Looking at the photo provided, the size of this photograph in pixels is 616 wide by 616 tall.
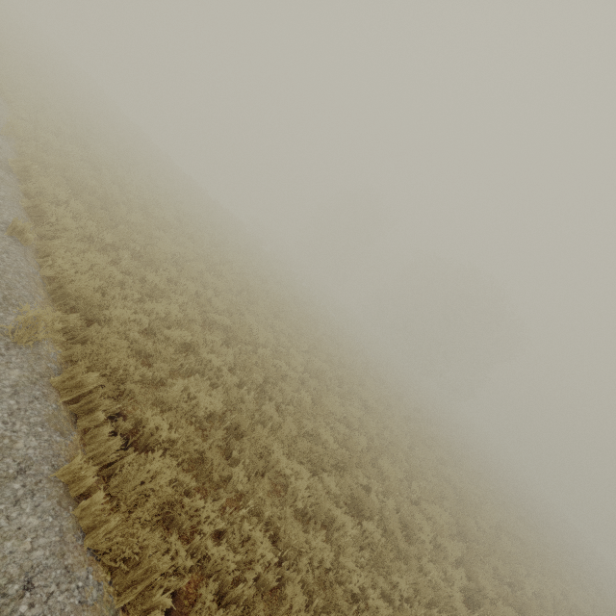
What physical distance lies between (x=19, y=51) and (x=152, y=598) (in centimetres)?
2980

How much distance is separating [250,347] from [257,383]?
1.88 meters

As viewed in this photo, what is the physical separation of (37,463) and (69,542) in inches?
33.9

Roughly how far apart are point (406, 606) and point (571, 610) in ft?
43.3

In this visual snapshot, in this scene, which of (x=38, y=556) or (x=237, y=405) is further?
(x=237, y=405)

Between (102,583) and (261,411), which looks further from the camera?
(261,411)

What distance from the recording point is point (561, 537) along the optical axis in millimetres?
26516

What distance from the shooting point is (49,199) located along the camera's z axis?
770 cm

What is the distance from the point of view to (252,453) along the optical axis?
6203mm

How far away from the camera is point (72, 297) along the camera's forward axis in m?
5.78

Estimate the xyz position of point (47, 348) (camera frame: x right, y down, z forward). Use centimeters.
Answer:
(-376, 59, 445)

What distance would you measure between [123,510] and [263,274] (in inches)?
732

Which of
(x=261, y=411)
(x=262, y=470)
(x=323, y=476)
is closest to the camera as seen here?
(x=262, y=470)

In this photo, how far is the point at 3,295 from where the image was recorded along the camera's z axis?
14.7ft

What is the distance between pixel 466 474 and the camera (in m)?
18.8

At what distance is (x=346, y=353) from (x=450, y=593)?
14.3m

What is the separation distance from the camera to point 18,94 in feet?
41.4

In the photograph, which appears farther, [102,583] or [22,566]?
[102,583]

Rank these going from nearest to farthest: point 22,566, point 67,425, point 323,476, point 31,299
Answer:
point 22,566, point 67,425, point 31,299, point 323,476
